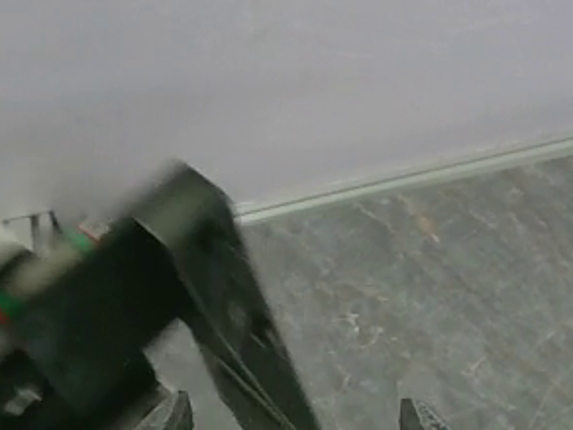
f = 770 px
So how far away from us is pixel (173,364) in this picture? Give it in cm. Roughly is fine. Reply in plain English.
From where the picture was taken, pixel (173,364) is about 62 cm away.
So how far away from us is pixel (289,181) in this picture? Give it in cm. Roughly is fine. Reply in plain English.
The photo places pixel (289,181) at a depth of 80 cm.
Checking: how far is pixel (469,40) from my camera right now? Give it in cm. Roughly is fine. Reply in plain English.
Pixel (469,40) lies at roughly 73 cm from the camera.
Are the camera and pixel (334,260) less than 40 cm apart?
nope
